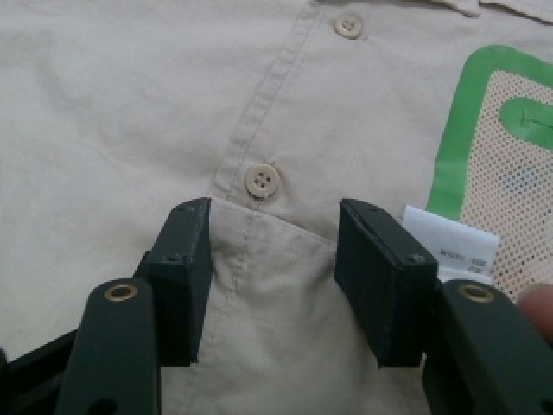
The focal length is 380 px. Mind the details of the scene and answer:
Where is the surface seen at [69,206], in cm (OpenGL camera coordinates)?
(-6.5, 0.0, -11.4)

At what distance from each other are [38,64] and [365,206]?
141 mm

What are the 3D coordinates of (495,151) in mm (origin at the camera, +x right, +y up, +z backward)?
(77, 20, -139)

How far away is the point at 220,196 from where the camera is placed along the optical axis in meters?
0.123

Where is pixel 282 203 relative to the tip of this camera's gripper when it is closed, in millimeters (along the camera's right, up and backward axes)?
(3, 8, -8)

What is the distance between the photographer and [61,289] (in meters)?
0.101

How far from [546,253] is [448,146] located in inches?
1.78

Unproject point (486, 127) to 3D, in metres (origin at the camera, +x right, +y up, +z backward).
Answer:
(0.079, 0.030, -0.148)

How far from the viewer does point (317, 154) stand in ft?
0.431

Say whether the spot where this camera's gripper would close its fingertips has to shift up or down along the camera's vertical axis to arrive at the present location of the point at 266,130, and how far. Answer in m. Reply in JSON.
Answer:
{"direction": "up", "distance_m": 0.034}

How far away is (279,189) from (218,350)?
0.175 ft

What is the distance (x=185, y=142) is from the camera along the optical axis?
0.131 meters

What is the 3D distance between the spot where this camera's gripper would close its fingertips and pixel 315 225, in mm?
14

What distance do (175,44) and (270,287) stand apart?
11.2 centimetres

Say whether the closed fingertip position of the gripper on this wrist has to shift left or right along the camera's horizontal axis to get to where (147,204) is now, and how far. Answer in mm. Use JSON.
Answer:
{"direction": "left", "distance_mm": 41}

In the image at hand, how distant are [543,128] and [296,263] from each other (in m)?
0.118

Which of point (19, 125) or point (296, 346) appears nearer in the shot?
point (296, 346)

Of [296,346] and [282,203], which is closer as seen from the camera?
[296,346]

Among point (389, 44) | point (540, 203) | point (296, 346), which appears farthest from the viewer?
point (389, 44)

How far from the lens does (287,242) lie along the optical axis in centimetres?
11.2

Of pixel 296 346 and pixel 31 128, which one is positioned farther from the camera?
pixel 31 128

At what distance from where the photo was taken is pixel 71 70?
14.4 cm

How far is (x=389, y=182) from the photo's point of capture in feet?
0.419

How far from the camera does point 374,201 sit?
12.4cm

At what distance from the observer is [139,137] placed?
13.0 centimetres

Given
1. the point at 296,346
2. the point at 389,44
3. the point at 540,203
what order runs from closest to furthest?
the point at 296,346 → the point at 540,203 → the point at 389,44
